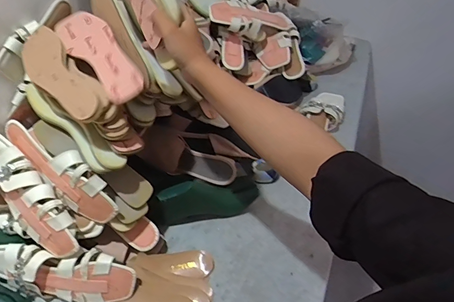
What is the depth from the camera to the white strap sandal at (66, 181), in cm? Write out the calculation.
Opposite edges: (11, 120), (112, 219)
Physical size parallel to the image plane ≈ 25.1 cm
Size in pixels = √((112 − 11)² + (219 − 120)²) = 141 px
Focal length ≈ 340 px
Distance from the camera = focal length × physical size / size in pixels = 340 × 25.1 / 141 = 60.5 cm
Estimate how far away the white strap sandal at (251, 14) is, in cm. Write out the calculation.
Opposite edges: (209, 9), (293, 26)
Physical size parallel to the image plane ≈ 22.9 cm
Size in pixels = √((293 − 209)² + (26 − 9)²) = 86 px
Distance from the camera = focal length × physical size / size in pixels = 340 × 22.9 / 86 = 90.5 cm
